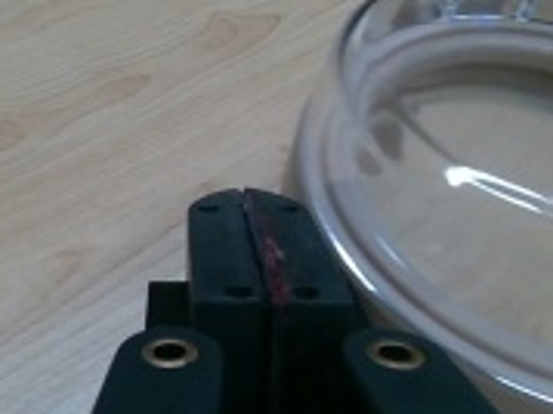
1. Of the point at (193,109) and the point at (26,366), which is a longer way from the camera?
That's the point at (193,109).
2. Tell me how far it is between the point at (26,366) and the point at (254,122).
Approximately 117 mm.
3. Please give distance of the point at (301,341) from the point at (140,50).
They're about 201 mm apart.
